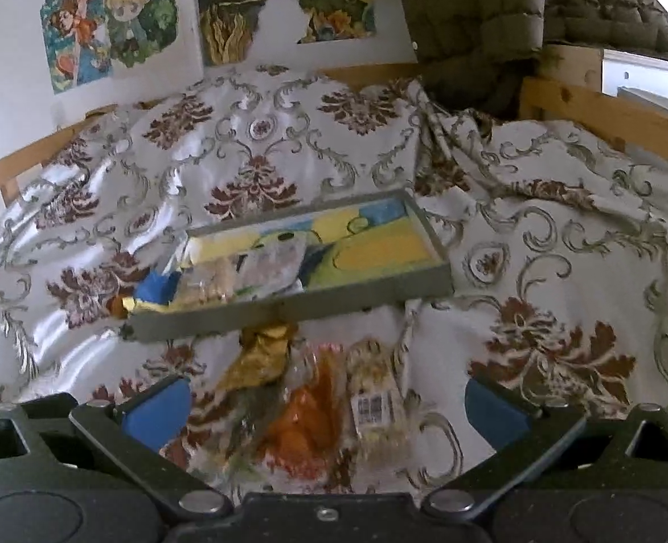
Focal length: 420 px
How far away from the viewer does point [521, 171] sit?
58.1 centimetres
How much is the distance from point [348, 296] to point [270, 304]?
7.9 centimetres
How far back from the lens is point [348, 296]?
43.1 centimetres
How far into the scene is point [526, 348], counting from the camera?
33.7 centimetres
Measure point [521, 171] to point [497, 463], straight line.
60.3 centimetres
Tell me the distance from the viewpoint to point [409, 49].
118.1 centimetres
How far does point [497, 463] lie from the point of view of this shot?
6.5 centimetres
